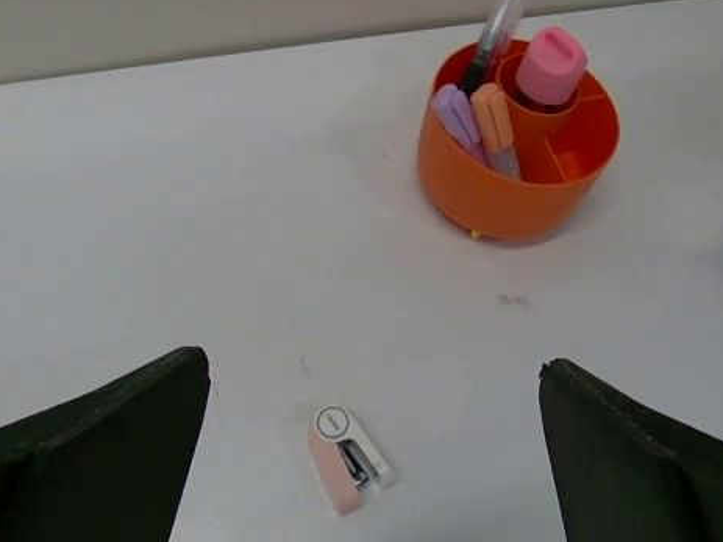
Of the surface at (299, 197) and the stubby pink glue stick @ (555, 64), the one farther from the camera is the surface at (299, 197).
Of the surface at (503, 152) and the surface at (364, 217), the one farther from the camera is the surface at (364, 217).
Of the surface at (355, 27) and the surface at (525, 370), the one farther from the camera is the surface at (355, 27).
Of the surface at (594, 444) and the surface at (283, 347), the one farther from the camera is the surface at (283, 347).
